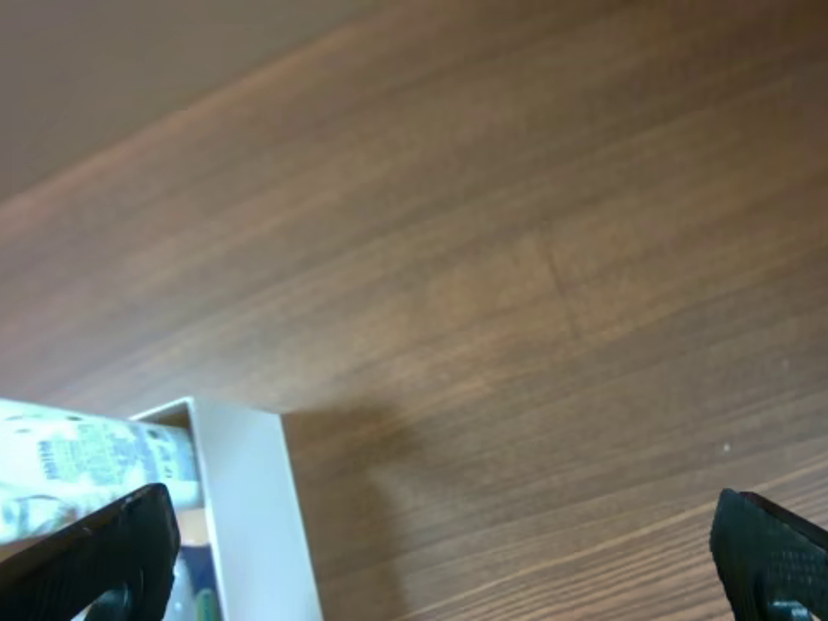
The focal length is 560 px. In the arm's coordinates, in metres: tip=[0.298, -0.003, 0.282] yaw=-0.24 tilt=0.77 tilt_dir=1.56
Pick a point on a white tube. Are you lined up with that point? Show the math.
White tube: at (40, 463)
Going straight down, the gripper lands at: (555, 496)
Gap right in the picture ≈ -0.230 m
Gap up in the picture ≈ 0.014 m
Picture right, in the arm's axes = (cos(yaw), sin(yaw)) = (cos(-0.24), sin(-0.24)) = (0.971, -0.238)
Picture up, in the arm's axes = (-sin(yaw), cos(yaw)) = (0.238, 0.971)
Move = gap right × picture right + gap up × picture up = -0.230 × (0.971, -0.238) + 0.014 × (0.238, 0.971) = (-0.220, 0.068) m
Target = tip + move = (0.298, -0.003) + (-0.220, 0.068) = (0.078, 0.065) m
Distance to move = √((-0.220)² + 0.068²) = 0.230 m
Lined up (within 0.02 m)? 0.230 ≥ 0.02, so no
